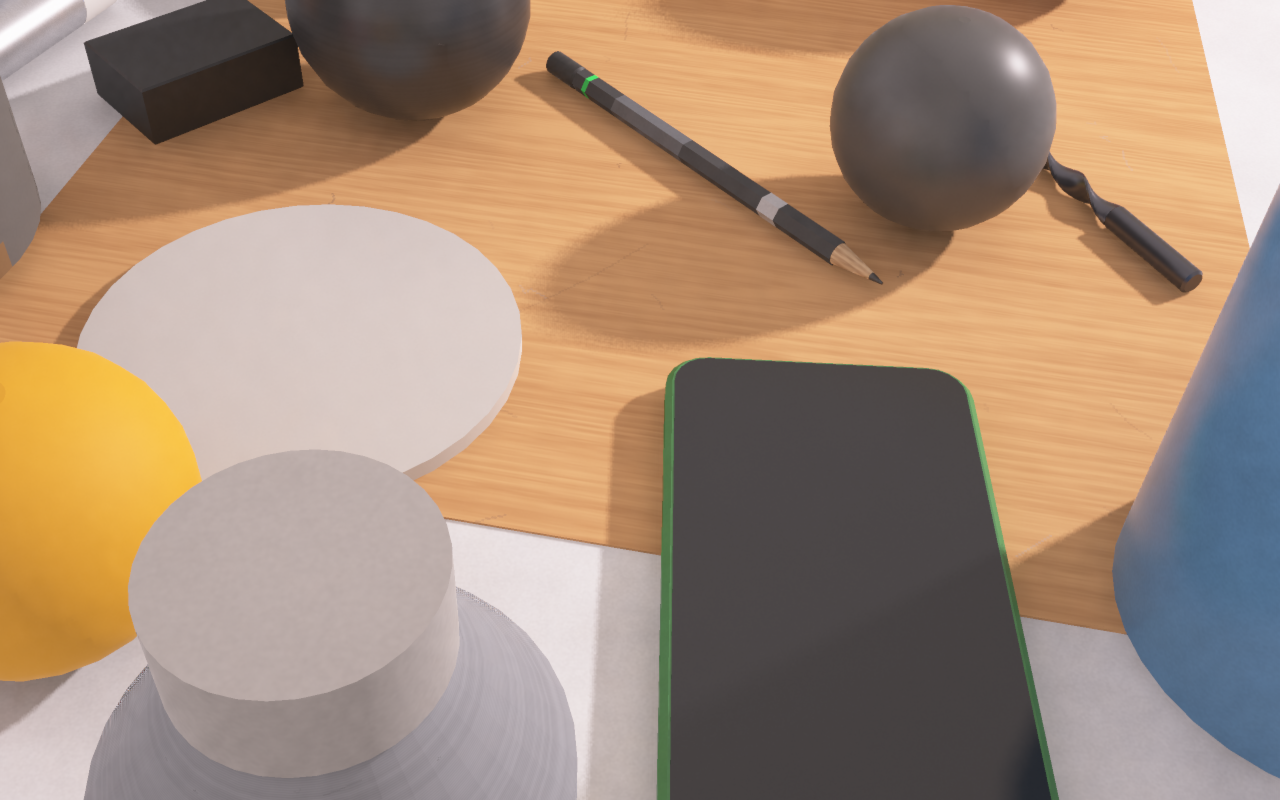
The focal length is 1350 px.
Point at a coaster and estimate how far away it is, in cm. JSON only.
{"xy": [317, 336], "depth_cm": 31.4}
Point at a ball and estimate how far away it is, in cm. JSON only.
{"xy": [943, 118], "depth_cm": 31.9}
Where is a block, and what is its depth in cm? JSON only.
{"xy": [194, 66], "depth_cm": 36.9}
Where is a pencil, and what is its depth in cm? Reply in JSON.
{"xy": [709, 166], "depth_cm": 36.7}
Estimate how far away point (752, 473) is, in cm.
28.3
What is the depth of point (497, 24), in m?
0.353
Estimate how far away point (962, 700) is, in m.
0.246
